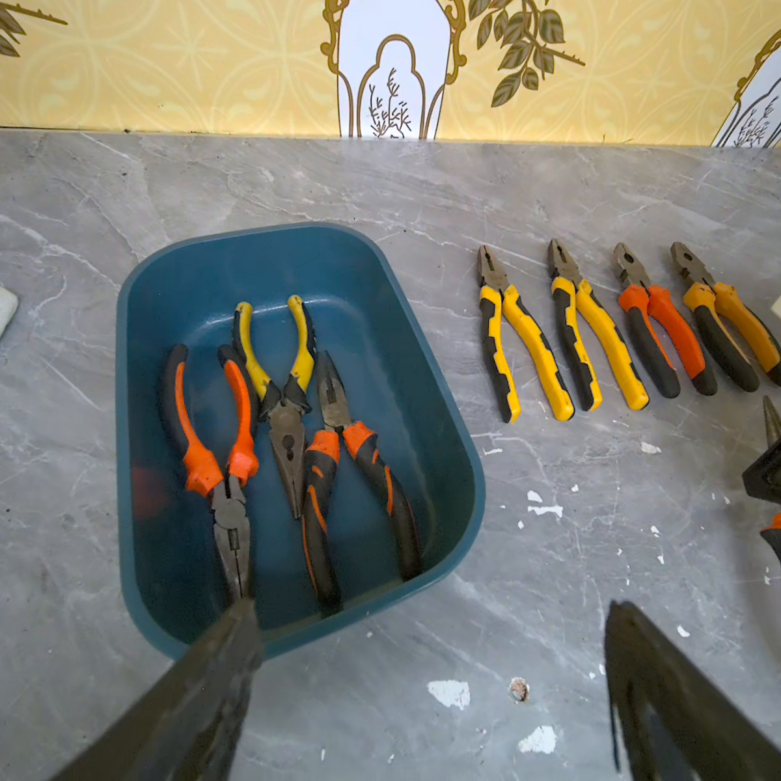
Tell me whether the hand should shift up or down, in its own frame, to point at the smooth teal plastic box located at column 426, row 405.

Down.

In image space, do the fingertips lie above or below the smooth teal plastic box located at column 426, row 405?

Below.

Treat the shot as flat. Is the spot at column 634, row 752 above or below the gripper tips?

Below.

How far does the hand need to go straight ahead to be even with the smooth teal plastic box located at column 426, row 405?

16.9 cm forward.

